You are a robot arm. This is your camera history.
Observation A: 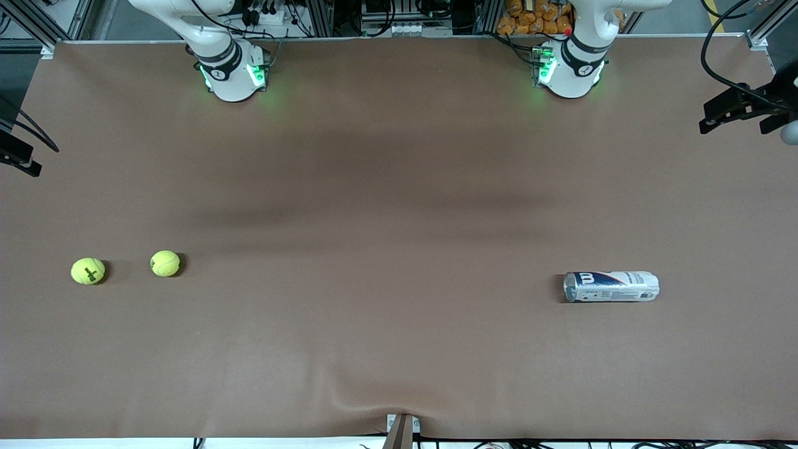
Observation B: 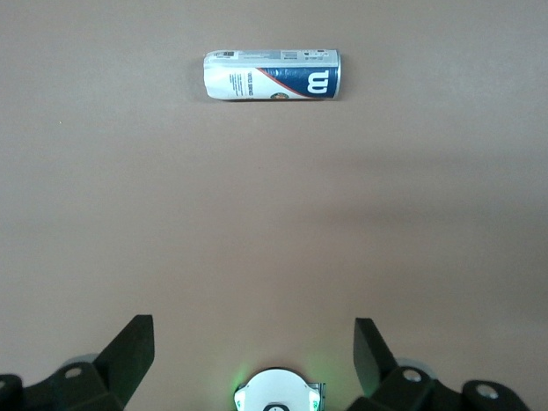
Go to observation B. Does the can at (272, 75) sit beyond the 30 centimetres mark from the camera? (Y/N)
Y
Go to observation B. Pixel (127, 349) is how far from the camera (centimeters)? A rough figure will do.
12 centimetres
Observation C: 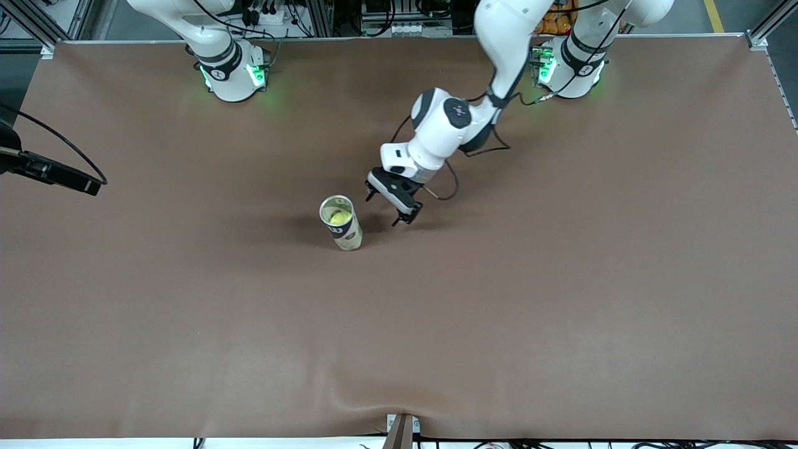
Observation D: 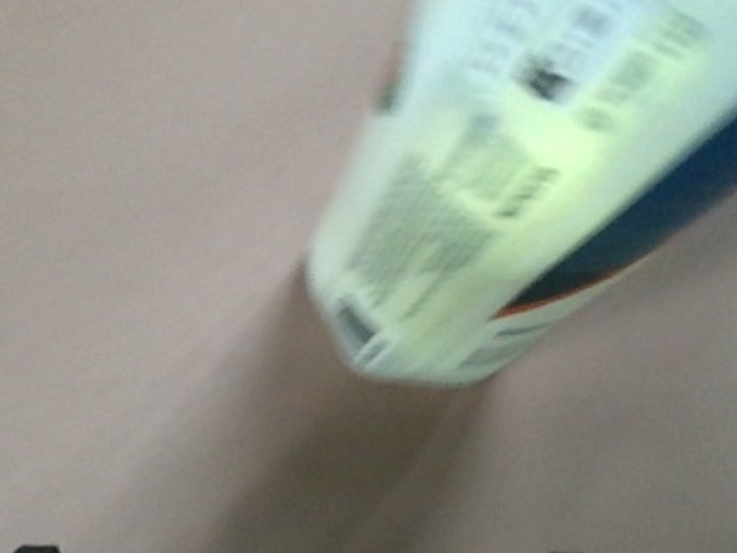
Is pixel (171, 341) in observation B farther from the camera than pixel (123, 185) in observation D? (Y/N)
Y
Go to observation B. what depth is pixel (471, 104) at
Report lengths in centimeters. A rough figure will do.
60 centimetres
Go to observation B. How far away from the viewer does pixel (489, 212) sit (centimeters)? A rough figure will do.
65 centimetres
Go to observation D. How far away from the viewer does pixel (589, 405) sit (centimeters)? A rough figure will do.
28 centimetres
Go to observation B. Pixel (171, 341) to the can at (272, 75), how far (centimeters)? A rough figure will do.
58 centimetres
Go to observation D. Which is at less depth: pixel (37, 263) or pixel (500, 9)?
pixel (500, 9)
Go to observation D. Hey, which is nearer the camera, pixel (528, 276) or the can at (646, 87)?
the can at (646, 87)
